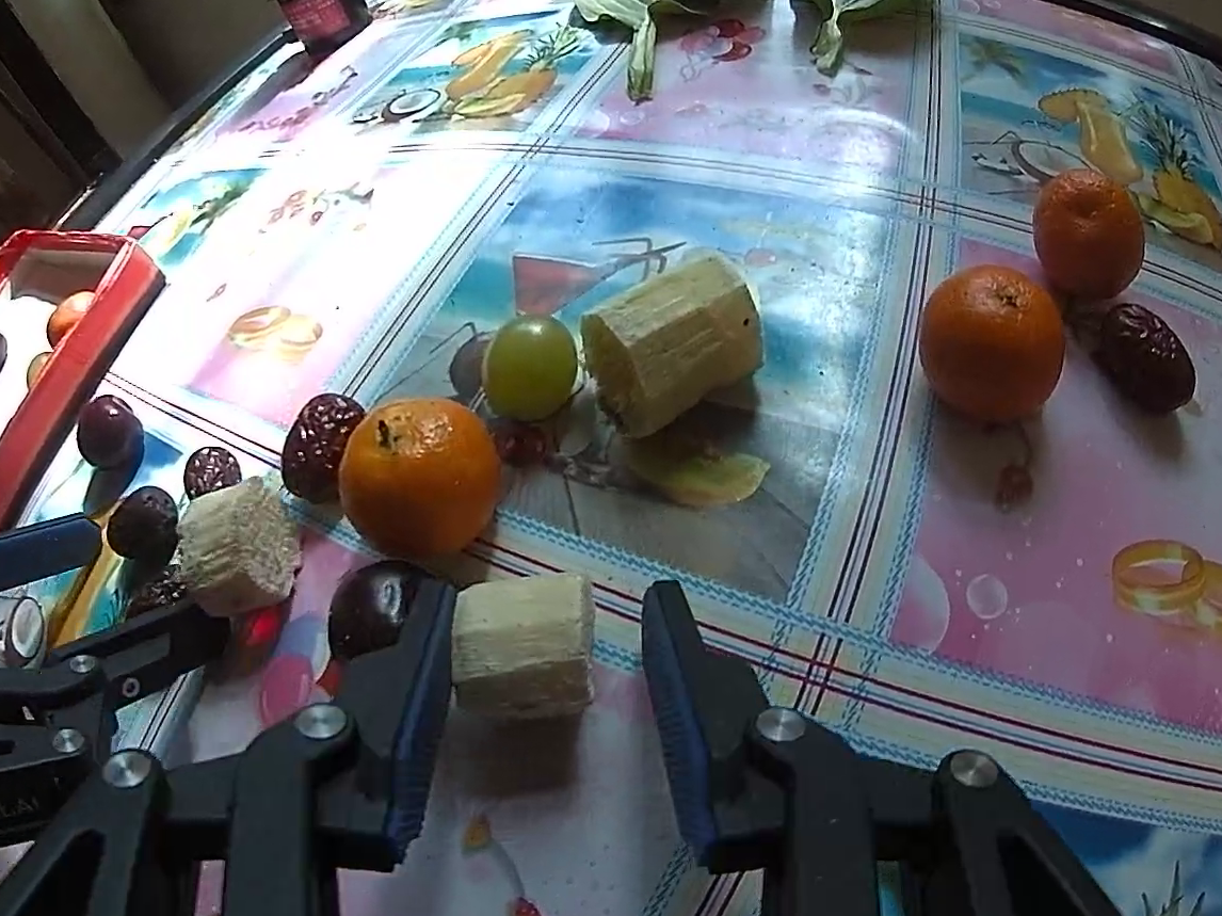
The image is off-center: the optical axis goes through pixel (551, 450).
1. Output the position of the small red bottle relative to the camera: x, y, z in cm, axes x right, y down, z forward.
(-15.5, -30.3, 37.2)
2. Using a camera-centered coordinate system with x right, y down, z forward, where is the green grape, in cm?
(-0.3, -2.0, 15.4)
